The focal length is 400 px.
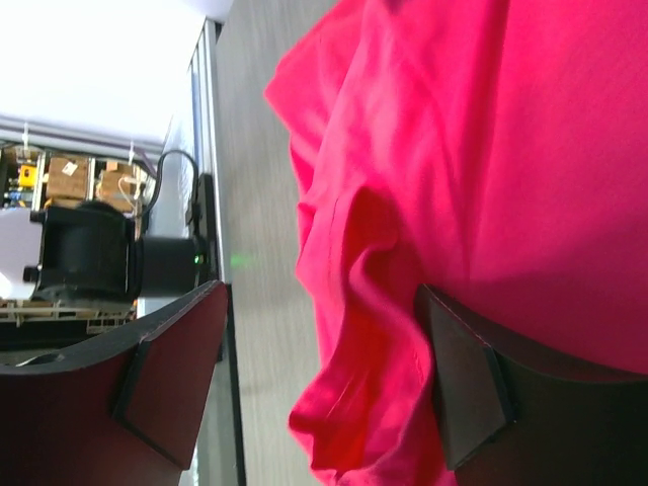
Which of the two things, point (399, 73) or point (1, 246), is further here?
point (1, 246)

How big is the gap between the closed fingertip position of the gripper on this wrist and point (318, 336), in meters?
0.07

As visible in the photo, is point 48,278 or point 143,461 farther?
point 48,278

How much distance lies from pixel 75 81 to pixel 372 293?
0.59 m

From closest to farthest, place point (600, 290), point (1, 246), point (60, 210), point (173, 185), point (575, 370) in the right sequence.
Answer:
point (575, 370), point (600, 290), point (1, 246), point (60, 210), point (173, 185)

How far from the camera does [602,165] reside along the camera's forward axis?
101 mm

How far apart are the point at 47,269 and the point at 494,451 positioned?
33.2cm

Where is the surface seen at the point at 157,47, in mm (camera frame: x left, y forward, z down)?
(223, 520, -259)

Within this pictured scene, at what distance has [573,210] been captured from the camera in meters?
0.11

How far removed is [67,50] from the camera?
50.2cm

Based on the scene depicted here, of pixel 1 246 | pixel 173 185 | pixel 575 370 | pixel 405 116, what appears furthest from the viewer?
pixel 173 185

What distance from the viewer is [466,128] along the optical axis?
131 millimetres

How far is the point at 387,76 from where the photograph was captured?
0.15 m

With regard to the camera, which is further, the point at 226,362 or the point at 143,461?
the point at 226,362

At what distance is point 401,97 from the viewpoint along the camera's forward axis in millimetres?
149

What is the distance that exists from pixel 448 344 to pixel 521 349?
3.0 centimetres

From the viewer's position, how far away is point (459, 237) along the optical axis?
0.14 metres

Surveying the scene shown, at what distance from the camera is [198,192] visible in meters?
0.42

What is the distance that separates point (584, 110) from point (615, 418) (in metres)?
0.09

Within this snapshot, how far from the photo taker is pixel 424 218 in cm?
14.3

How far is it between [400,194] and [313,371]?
0.12 m

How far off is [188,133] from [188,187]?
3.22 inches

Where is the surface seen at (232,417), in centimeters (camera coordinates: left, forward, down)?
(7.8, 32.9, 14.6)

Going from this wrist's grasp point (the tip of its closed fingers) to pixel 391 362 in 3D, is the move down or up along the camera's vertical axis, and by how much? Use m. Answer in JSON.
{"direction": "down", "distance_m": 0.027}

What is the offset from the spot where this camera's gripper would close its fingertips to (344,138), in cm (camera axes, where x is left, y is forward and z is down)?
(-1.1, 2.7, -6.4)

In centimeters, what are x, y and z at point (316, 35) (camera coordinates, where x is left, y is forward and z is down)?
(0.5, 20.6, -10.8)

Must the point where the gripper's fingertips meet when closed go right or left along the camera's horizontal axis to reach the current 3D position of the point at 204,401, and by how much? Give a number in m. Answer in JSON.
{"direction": "left", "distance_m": 0.036}
